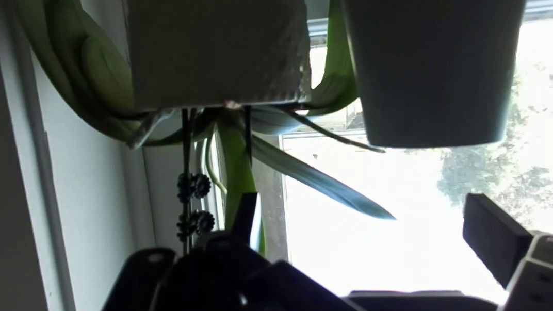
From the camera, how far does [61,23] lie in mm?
201

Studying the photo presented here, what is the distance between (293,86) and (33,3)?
13.8 centimetres

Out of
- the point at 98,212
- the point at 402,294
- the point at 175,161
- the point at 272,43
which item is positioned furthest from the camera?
the point at 175,161

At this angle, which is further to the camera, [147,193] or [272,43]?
[147,193]

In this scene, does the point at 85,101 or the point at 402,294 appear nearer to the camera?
the point at 402,294

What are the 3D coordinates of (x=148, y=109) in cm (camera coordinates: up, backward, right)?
(2.0, -16.2, -5.4)

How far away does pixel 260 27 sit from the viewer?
0.497 ft

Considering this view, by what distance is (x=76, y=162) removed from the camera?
23.7 centimetres

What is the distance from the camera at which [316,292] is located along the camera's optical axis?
0.282 ft

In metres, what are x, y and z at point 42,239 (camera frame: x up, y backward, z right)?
(-0.046, -0.214, -0.129)

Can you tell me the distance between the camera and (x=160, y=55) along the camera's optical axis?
154mm

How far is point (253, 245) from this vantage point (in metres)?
0.132

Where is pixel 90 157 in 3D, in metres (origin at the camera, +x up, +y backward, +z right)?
(-0.001, -0.249, -0.120)

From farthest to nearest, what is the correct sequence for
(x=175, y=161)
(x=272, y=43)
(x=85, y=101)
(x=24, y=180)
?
(x=175, y=161) → (x=24, y=180) → (x=85, y=101) → (x=272, y=43)

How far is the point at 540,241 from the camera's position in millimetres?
112

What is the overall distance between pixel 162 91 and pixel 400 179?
55.2cm

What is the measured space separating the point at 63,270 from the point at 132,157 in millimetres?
94

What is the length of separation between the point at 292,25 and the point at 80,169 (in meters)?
0.164

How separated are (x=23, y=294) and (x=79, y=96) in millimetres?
120

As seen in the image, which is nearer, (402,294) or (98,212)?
(402,294)

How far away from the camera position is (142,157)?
11.88 inches

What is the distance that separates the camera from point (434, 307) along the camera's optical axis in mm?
88

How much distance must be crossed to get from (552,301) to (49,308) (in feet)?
0.773
